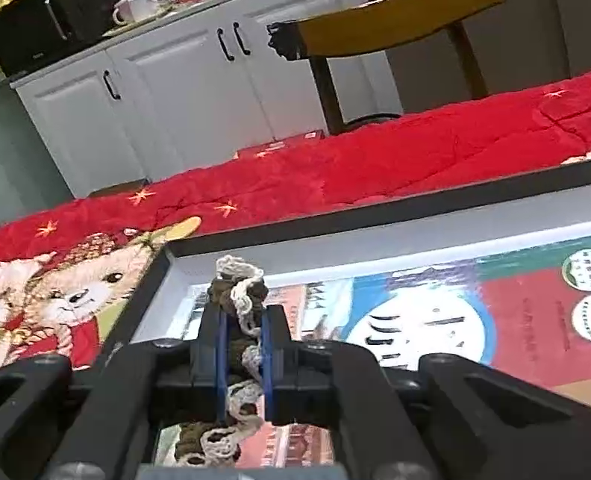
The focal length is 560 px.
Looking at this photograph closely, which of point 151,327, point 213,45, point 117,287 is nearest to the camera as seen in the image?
point 151,327

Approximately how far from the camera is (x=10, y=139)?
2.026 metres

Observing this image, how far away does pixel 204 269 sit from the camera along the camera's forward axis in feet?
1.211

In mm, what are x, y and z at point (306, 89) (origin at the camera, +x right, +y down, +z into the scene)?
(38, -474, 1724)

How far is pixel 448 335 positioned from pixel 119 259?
300 mm

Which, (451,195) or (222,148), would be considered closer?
(451,195)

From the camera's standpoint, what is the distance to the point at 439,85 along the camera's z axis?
51.24 inches

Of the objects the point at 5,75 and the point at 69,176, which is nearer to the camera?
the point at 5,75

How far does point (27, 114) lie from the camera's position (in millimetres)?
2096

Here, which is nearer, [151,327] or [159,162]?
[151,327]

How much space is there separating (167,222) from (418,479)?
0.458m

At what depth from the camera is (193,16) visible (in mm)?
1634

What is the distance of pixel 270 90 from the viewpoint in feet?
5.721

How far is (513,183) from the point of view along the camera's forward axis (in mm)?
298

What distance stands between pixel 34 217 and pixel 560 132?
575 millimetres

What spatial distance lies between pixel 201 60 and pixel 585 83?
146.8 cm

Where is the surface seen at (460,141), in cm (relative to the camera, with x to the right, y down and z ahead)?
(13.4, -7.7, 43.0)

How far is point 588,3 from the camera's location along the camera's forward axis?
1.099 m

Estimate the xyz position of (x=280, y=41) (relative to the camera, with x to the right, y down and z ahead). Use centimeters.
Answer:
(-2.6, -38.3, 103.0)

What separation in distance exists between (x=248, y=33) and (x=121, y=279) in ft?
4.535

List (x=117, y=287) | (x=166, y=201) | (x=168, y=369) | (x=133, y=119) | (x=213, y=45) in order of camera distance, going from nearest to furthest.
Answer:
(x=168, y=369), (x=117, y=287), (x=166, y=201), (x=213, y=45), (x=133, y=119)

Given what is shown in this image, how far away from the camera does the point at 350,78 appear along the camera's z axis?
167.4cm

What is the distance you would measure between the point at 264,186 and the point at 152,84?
4.780 feet
